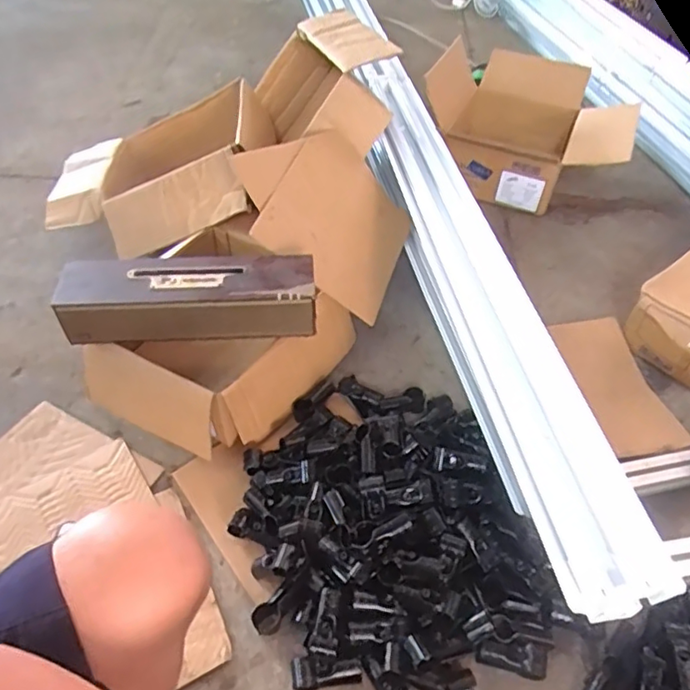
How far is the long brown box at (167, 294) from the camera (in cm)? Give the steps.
Edges: (51, 304), (315, 294)
Real size ≈ 40.5 cm
Size in the image = sqrt((315 - 51)^2 + (304 - 294)^2) = 264 px
Focal length ≈ 570 px
Depth = focal length * real size / size in the image = 570 * 40.5 / 264 = 87.4 cm
